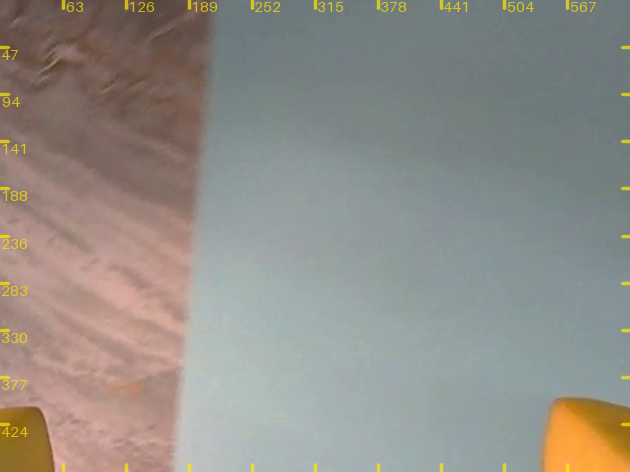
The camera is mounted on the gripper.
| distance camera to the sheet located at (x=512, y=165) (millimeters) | 130 |
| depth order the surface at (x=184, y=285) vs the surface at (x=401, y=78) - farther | surface at (x=184, y=285) |
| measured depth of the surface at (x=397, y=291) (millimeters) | 147 |
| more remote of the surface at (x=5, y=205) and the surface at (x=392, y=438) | surface at (x=5, y=205) |
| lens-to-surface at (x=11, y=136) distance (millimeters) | 179 |
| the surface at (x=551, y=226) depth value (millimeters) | 130 |
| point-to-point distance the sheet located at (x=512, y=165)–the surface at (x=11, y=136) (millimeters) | 132 |
